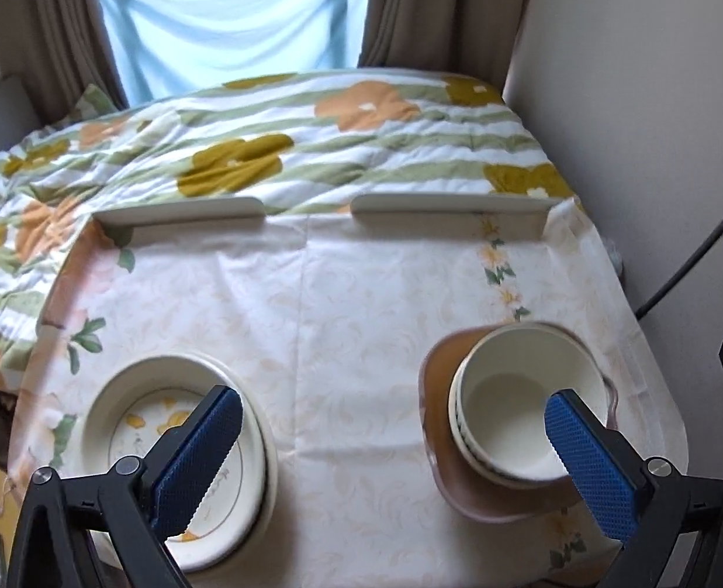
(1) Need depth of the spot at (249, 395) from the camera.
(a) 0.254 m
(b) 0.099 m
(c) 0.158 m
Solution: (a)
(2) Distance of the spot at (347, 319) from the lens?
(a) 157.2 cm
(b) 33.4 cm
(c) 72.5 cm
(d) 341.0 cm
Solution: (b)
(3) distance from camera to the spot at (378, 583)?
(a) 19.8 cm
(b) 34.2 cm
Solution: (a)
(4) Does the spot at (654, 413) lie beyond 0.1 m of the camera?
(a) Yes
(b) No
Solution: (a)
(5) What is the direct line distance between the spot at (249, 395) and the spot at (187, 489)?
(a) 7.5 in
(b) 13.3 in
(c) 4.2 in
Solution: (a)
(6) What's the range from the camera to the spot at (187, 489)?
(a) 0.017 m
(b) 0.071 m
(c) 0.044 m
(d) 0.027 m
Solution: (b)
